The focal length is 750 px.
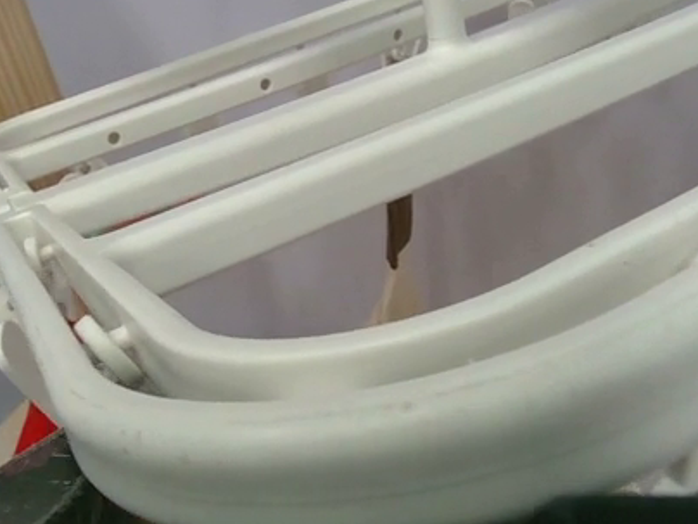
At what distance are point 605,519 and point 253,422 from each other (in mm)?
40

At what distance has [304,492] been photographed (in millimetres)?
70

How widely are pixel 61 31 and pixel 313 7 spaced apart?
267 millimetres

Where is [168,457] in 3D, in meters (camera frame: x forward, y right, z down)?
(0.073, -0.018, 0.020)

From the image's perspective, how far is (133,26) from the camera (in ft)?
2.037

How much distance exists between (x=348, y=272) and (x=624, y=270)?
1.983ft

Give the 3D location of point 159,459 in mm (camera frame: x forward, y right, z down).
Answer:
(73, -19, 20)

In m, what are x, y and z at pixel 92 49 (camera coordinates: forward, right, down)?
(0.654, -0.234, -0.193)

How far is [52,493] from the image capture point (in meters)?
0.077

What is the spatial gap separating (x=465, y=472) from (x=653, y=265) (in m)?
0.044

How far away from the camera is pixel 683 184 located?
51.5 cm

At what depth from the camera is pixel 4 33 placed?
0.367 metres

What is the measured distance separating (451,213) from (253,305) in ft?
0.877

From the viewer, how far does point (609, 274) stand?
0.096 meters

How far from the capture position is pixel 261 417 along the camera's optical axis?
71mm

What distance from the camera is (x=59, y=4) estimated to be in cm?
64.1

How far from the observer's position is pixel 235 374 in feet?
0.285
